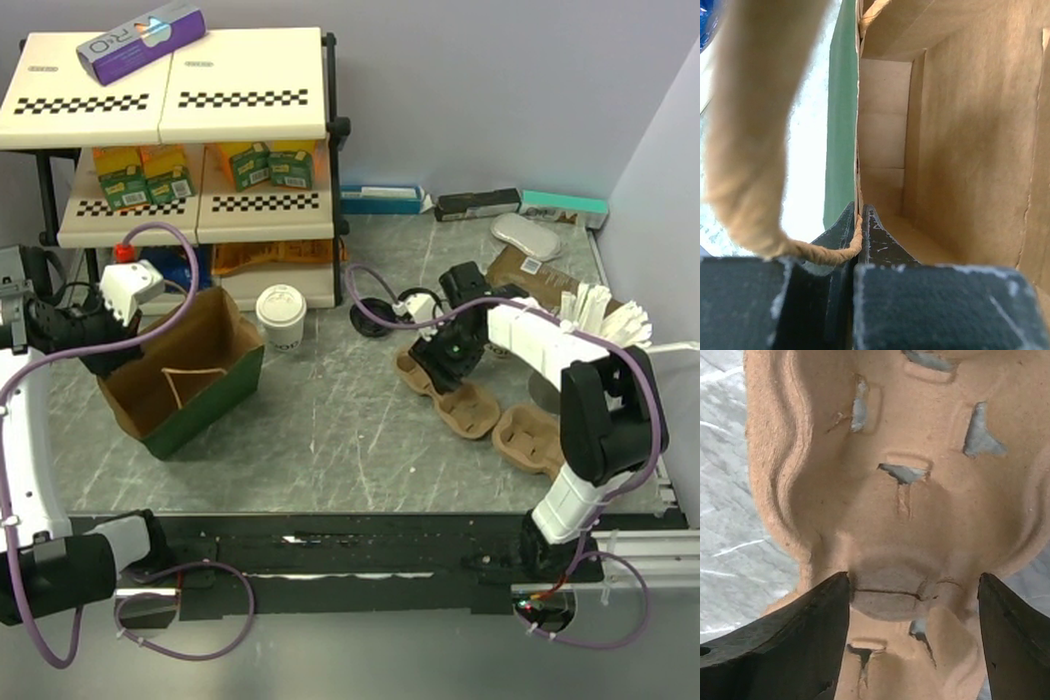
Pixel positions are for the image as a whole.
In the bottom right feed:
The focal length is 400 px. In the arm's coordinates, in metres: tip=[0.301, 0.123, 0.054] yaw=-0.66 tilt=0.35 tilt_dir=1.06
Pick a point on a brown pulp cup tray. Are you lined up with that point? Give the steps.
Brown pulp cup tray: at (919, 444)
Going straight down, the gripper lands at: (912, 581)
Error right in the picture: about 0.000 m
Error up in the picture: about 0.042 m
Picture right, in the arm's axes = (cos(yaw), sin(yaw)) = (cos(-0.66), sin(-0.66)) = (0.790, -0.613)
Picture up, in the arm's axes = (-sin(yaw), cos(yaw)) = (0.613, 0.790)
Move = error right * picture right + error up * picture up = 0.000 * (0.790, -0.613) + 0.042 * (0.613, 0.790) = (0.026, 0.033) m
Target = tip + move = (0.301, 0.123) + (0.026, 0.033) = (0.327, 0.156) m
Length of the move = sqrt(0.026^2 + 0.033^2) = 0.042 m
Lined up (within 0.02 m)? 0.042 >= 0.02, so no
